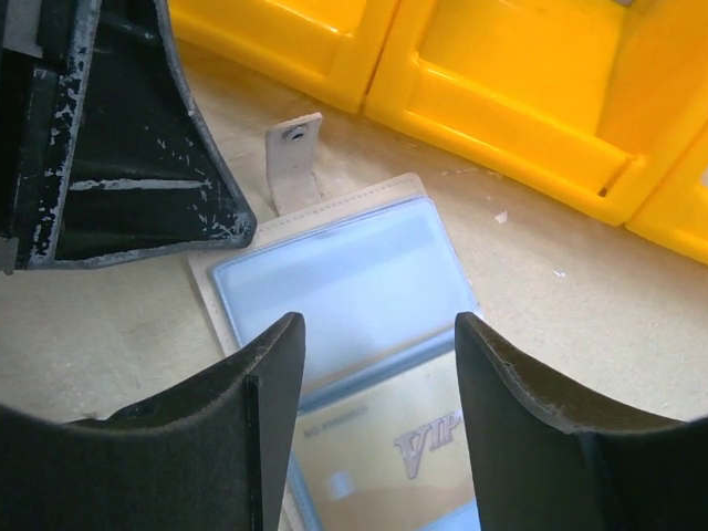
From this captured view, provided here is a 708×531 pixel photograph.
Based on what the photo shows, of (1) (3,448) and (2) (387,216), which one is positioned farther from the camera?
(2) (387,216)

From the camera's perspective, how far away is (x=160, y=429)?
0.059 meters

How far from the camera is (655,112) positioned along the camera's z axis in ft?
0.610

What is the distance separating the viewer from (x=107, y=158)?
137 millimetres

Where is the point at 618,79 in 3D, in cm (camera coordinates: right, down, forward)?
(13.3, -9.3, 23.2)

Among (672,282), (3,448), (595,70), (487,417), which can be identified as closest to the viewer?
(3,448)

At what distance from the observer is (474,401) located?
11.8cm

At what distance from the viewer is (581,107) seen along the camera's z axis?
239 mm

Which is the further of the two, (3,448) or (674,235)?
(674,235)

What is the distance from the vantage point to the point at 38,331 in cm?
18.5

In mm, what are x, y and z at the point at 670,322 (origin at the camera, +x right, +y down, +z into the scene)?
(150, 27, 217)

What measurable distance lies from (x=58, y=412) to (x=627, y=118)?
0.260m

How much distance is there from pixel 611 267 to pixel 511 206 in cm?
5.6

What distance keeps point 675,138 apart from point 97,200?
0.198 metres

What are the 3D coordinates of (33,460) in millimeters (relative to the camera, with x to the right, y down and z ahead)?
(-27, 16, 41)

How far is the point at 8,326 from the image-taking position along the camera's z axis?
0.184 m

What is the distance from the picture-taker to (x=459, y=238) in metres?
0.216

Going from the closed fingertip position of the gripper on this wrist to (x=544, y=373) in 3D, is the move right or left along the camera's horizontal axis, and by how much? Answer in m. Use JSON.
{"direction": "right", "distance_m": 0.030}

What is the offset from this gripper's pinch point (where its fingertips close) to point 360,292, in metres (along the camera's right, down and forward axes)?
(-0.005, -0.006, 0.052)

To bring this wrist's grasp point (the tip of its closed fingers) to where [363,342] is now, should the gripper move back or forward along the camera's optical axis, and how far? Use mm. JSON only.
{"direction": "forward", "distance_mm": 47}

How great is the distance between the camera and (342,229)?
0.208 meters

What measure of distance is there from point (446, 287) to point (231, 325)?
9.0 centimetres

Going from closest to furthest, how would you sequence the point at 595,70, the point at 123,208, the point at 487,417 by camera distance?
the point at 487,417 < the point at 123,208 < the point at 595,70

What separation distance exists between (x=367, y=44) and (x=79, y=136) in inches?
4.07

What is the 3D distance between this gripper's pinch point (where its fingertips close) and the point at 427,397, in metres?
0.060
